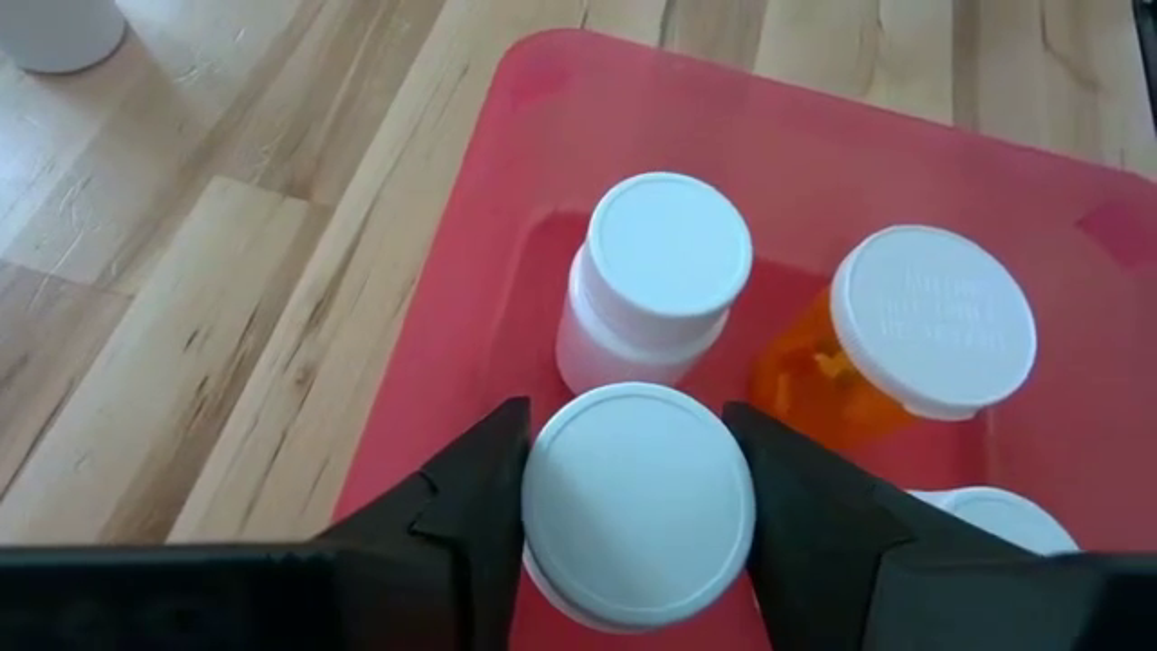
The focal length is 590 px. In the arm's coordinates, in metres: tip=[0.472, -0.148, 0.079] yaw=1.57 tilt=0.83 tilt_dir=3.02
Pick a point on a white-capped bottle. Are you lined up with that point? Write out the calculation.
White-capped bottle: at (637, 503)
Spot straight below the gripper: (636, 433)
Error right in the image ≈ -0.004 m
Error up in the image ≈ -0.017 m
Image right, in the arm's axes = (cos(yaw), sin(yaw)) = (cos(1.57), sin(1.57)) = (0.001, 1.000)
Image up, in the arm's axes = (-sin(yaw), cos(yaw)) = (-1.000, 0.001)
Move = error right × image right + error up × image up = -0.004 × (0.001, 1.000) + (-0.017) × (-1.000, 0.001) = (0.017, -0.004) m
New position = tip + move = (0.472, -0.148) + (0.017, -0.004) = (0.489, -0.152) m
Length of the move = √(0.017² + (-0.004)²) = 0.017 m
Lined up (within 0.02 m)? 0.017 < 0.02, so yes
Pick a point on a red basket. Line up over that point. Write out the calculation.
Red basket: at (1067, 235)
Spot straight below the gripper: (636, 433)
Error right in the image ≈ 0.136 m
Error up in the image ≈ 0.069 m
Image right, in the arm's axes = (cos(yaw), sin(yaw)) = (cos(1.57), sin(1.57)) = (0.001, 1.000)
Image up, in the arm's axes = (-sin(yaw), cos(yaw)) = (-1.000, 0.001)
Move = error right × image right + error up × image up = 0.136 × (0.001, 1.000) + 0.069 × (-1.000, 0.001) = (-0.069, 0.136) m
New position = tip + move = (0.472, -0.148) + (-0.069, 0.136) = (0.403, -0.012) m
Length of the move = √((-0.069)² + 0.136²) = 0.153 m
Lined up already (within 0.02 m)? 0.153 ≥ 0.02, so no
